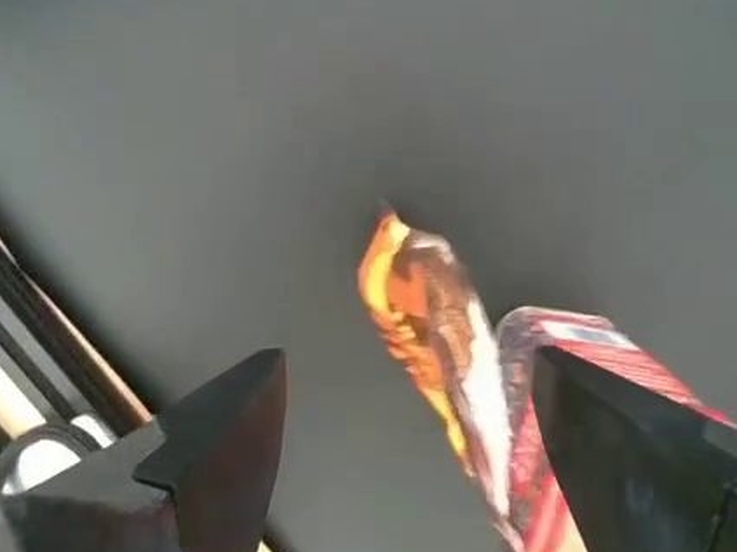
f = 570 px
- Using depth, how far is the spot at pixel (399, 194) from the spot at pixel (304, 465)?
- 4.9 inches
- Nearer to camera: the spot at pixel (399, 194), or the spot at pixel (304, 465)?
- the spot at pixel (399, 194)
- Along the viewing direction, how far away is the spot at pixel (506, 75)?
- 8.0 inches
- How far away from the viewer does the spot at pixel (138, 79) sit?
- 7.8 inches
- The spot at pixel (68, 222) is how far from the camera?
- 8.3 inches
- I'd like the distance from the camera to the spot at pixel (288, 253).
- 8.6 inches
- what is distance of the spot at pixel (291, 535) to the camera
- 10.1 inches
